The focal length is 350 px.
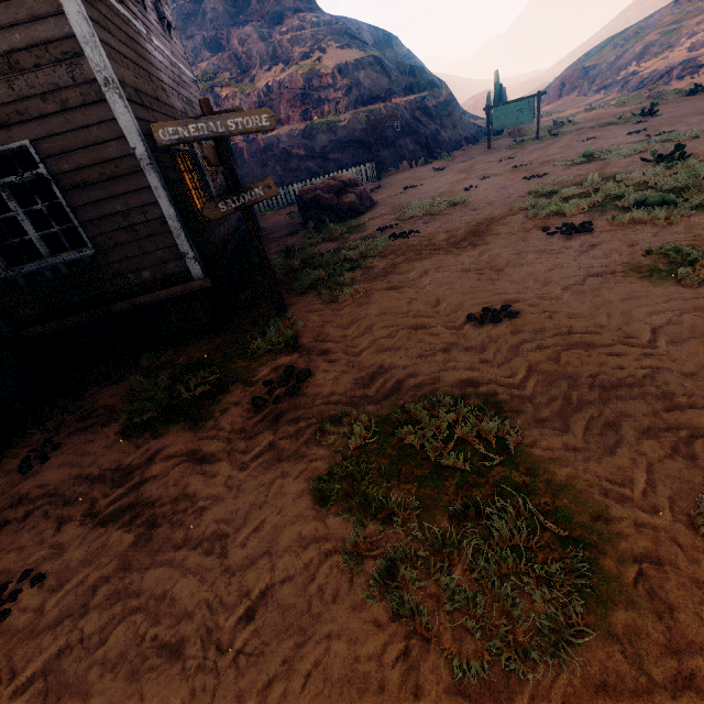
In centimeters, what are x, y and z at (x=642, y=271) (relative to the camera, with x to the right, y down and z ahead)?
(402, -112, 486)

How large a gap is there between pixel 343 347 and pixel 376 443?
6.03 feet

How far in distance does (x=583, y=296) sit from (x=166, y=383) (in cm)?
586

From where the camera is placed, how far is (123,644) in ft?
7.45

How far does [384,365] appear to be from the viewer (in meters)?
4.32

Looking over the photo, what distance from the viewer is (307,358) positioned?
15.8 feet

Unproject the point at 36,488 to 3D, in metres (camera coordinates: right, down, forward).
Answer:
(-3.43, 1.49, 3.83)

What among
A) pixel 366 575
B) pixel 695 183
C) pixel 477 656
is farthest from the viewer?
pixel 695 183

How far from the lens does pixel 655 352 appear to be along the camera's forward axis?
3.44m

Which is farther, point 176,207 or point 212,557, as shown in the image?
point 176,207

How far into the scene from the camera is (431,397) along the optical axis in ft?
11.3

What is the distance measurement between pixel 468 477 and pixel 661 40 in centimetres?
5013

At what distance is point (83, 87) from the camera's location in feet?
14.8

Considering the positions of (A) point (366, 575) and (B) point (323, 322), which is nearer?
(A) point (366, 575)

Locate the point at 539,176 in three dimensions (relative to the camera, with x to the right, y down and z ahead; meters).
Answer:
(5.89, -5.51, 11.05)

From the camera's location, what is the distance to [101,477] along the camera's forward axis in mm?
3752

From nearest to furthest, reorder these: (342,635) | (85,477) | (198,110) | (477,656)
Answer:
(477,656), (342,635), (85,477), (198,110)

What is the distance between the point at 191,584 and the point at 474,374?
3.11m

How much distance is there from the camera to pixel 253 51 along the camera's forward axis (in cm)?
2964

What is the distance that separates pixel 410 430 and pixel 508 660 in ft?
5.69

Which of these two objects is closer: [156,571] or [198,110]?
[156,571]

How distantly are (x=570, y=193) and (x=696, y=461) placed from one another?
840 cm

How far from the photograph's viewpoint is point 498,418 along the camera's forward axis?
3199 mm
